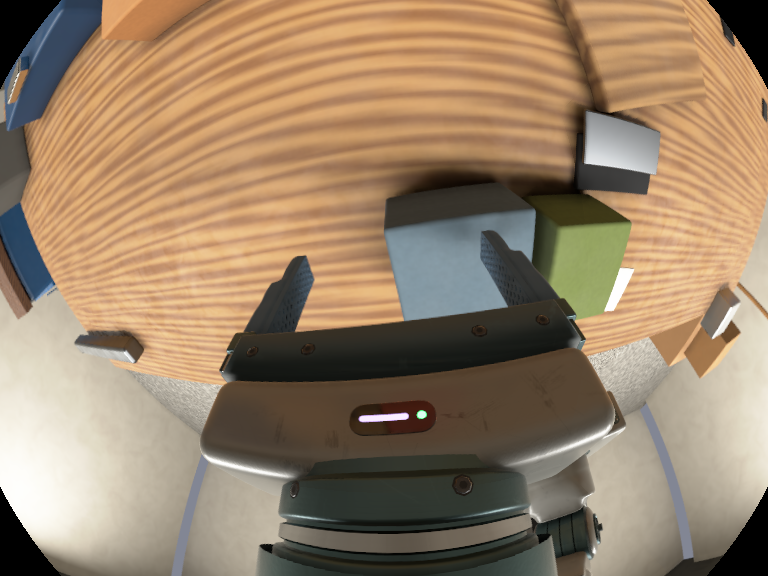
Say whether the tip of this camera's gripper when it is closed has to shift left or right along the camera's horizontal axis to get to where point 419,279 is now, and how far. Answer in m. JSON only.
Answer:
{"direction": "right", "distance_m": 0.020}

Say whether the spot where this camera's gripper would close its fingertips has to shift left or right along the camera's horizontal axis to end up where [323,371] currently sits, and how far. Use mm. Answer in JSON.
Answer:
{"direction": "left", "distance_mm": 23}

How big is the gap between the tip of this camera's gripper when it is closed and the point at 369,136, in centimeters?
11.4

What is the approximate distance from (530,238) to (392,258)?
10.3 centimetres

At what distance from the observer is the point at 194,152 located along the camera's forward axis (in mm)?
193

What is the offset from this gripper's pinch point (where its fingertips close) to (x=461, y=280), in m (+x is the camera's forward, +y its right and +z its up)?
(0.029, 0.052, -0.015)

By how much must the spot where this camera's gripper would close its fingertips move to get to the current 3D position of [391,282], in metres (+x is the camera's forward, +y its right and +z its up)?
(0.124, 0.002, -0.015)

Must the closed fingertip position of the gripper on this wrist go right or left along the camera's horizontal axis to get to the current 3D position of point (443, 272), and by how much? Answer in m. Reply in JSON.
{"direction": "right", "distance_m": 0.037}

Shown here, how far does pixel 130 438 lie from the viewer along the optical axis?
2.04 m

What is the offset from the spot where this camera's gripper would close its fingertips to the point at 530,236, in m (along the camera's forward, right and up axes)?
(0.004, 0.100, 0.017)

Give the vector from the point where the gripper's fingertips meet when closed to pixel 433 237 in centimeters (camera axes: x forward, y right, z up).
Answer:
(0.8, 2.7, 1.3)

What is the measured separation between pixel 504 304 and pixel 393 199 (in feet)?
0.43

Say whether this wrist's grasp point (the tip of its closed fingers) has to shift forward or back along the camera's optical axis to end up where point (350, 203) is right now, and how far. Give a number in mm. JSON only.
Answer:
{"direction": "forward", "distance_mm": 71}

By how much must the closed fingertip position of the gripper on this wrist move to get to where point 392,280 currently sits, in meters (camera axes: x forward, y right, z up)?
(0.122, 0.003, -0.012)

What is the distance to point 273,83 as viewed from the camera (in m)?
0.16

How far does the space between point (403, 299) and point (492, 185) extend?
0.13 meters

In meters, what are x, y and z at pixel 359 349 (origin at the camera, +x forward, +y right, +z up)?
(0.072, -0.007, -0.017)

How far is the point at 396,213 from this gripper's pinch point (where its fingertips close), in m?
0.04

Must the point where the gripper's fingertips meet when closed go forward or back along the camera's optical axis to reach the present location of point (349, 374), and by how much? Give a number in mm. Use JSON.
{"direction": "back", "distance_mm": 97}

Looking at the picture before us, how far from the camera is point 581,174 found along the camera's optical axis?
190mm
